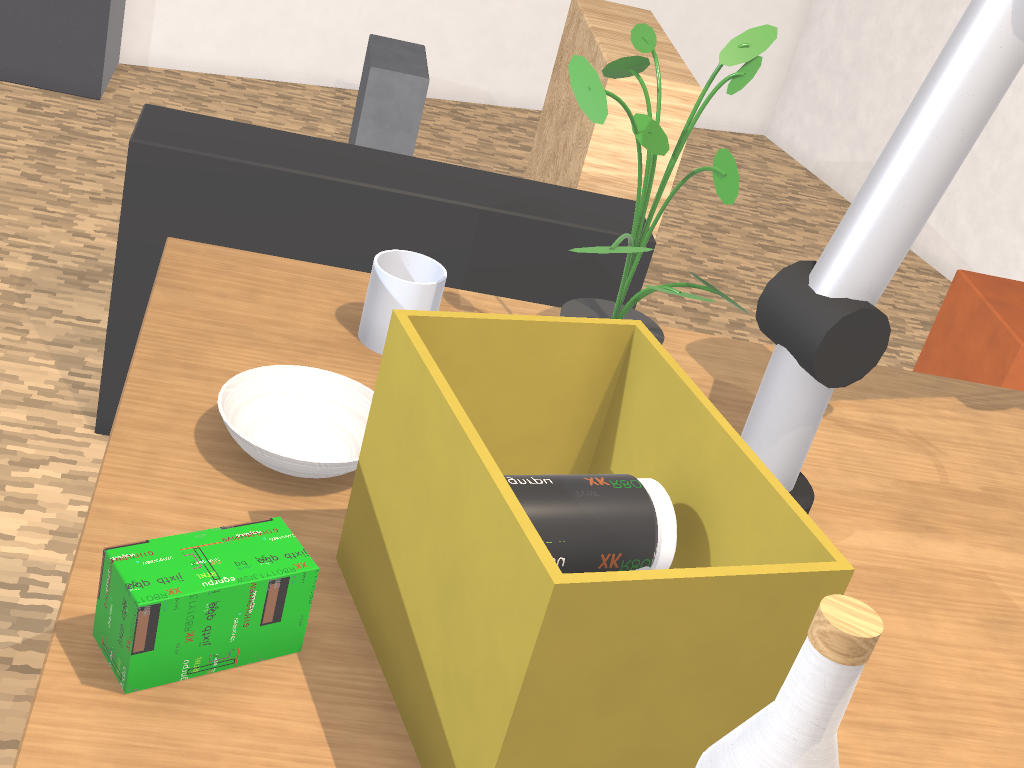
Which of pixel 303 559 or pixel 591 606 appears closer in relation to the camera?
pixel 591 606

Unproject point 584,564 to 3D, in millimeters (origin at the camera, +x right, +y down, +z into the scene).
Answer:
(47, 118, 905)

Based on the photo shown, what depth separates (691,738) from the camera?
0.856 meters

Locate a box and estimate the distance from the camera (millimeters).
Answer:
(202, 602), 892 millimeters

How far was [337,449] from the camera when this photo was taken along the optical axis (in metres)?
1.198

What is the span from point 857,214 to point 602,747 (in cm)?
53.4

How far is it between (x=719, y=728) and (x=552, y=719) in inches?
4.88

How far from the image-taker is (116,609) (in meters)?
0.893

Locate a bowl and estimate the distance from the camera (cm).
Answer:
[297, 418], 122.0 cm

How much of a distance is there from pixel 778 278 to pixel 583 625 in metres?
0.527

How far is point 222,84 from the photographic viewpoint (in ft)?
13.661

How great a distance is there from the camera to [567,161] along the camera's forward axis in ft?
8.585

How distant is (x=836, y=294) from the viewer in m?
1.161

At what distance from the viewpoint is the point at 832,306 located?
45.45 inches

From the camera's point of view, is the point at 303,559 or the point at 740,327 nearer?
the point at 303,559

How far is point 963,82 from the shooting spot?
1094 mm

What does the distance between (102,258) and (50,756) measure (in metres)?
2.328

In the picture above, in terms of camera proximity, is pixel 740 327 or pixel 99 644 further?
pixel 740 327

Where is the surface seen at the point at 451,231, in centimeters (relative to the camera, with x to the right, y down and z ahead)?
(-10.1, -25.5, 232.0)
